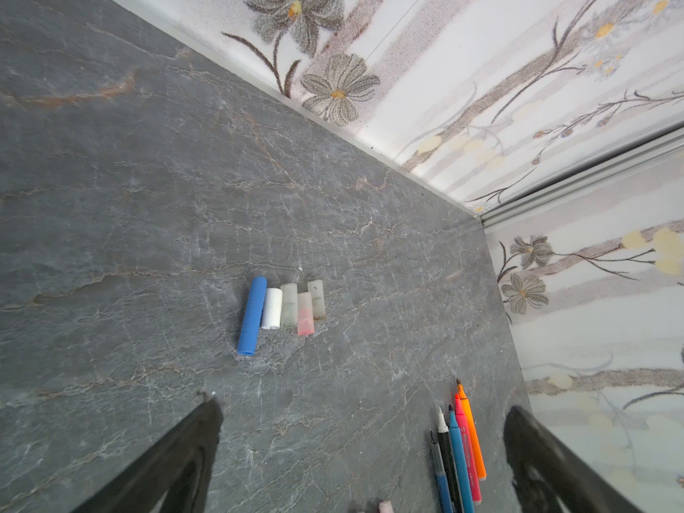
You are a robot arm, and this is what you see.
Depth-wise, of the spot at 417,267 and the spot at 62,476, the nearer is the spot at 62,476.
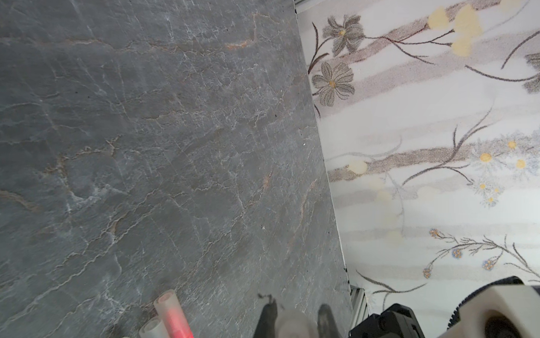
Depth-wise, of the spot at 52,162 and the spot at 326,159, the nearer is the spot at 52,162.
